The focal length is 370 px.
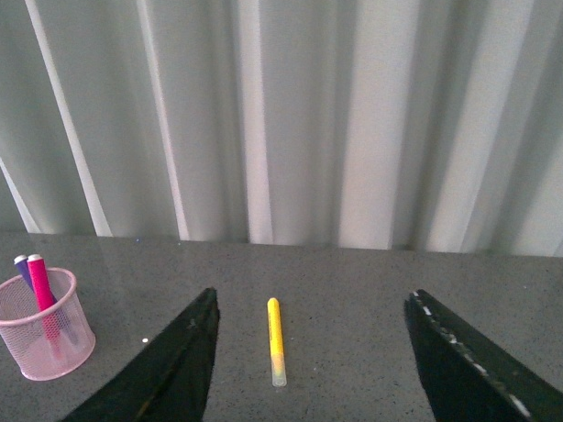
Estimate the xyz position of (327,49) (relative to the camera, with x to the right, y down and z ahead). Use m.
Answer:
(0.065, -0.226, 0.517)

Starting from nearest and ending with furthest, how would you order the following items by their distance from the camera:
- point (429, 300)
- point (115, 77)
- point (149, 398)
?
point (149, 398) → point (429, 300) → point (115, 77)

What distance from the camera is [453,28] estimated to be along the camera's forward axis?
49.4 cm

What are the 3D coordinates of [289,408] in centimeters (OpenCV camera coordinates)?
(0.8, 20.6, 37.3)

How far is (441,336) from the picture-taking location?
0.262 ft

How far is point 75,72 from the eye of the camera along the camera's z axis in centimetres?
52.7

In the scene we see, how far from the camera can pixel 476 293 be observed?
52.6 centimetres

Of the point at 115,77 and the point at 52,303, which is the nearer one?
the point at 52,303

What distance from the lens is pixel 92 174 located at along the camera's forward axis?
1.984 ft

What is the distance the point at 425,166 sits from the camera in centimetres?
59.6

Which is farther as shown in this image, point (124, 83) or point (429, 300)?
point (124, 83)

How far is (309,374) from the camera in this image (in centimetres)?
40.8

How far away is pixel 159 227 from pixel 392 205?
0.444 m

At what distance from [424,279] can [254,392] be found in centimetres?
31.2

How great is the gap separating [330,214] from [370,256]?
0.102 metres

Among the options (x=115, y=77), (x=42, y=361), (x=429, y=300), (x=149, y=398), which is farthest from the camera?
(x=115, y=77)

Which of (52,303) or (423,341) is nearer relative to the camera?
(423,341)

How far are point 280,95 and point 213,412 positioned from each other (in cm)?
40.7

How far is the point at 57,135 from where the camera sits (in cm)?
63.0

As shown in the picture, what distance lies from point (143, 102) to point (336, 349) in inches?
18.94

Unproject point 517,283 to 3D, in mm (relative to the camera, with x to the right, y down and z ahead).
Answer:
(353, 109, 543)

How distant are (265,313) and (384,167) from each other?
0.282 metres

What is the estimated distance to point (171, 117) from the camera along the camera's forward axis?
0.545 m
